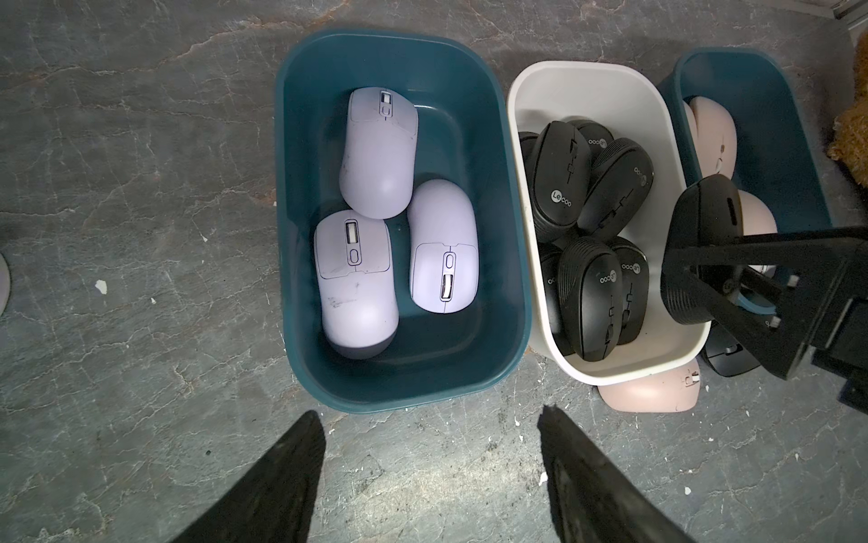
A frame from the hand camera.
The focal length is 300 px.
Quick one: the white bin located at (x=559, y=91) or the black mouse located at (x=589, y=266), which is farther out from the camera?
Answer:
I'd go with the white bin.
